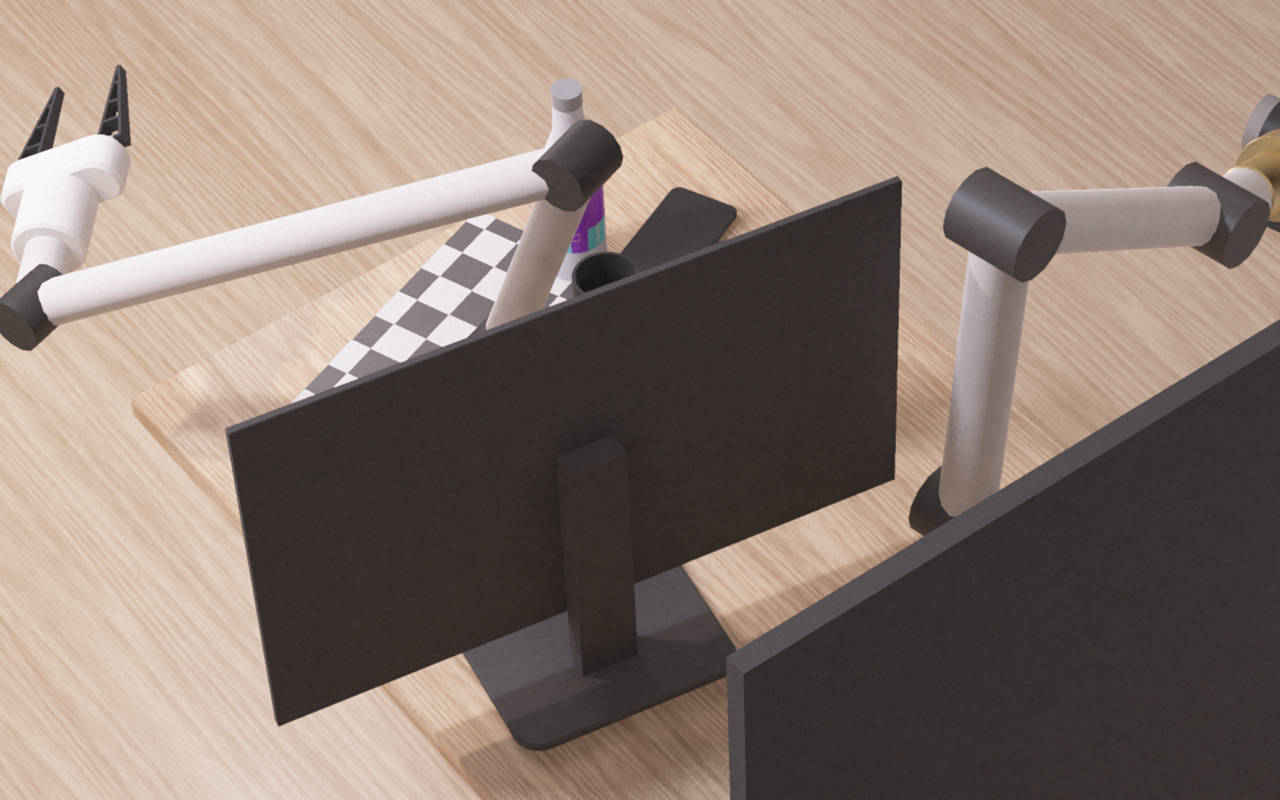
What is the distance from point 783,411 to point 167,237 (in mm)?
1659

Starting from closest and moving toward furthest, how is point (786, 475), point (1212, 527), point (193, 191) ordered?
point (1212, 527) → point (786, 475) → point (193, 191)

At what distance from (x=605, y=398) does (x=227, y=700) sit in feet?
3.995

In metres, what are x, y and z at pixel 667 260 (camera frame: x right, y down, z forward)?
(0.027, -0.138, 3.690)

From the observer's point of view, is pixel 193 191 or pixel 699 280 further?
pixel 193 191

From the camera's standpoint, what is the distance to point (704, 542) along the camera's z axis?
333.0cm

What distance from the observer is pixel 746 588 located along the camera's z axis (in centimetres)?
341.2

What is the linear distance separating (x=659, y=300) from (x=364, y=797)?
1204mm

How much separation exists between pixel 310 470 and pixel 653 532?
1.274 feet

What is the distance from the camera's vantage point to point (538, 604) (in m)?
3.280

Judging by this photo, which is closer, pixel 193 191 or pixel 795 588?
pixel 795 588

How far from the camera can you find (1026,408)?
4.481m

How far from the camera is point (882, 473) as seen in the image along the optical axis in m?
3.383

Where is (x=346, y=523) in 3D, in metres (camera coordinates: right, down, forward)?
(-0.244, 0.103, 3.089)

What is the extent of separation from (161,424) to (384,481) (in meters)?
0.562

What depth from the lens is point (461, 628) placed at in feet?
10.671

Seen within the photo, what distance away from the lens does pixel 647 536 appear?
328.6 centimetres

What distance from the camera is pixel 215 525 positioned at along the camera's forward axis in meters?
4.397

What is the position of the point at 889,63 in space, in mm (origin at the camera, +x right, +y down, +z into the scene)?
(329, -444, 4909)

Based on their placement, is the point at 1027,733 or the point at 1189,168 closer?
the point at 1027,733

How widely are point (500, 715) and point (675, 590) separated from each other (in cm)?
20.8

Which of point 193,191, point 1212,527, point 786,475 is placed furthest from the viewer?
point 193,191

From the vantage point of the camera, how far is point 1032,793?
3.026 meters
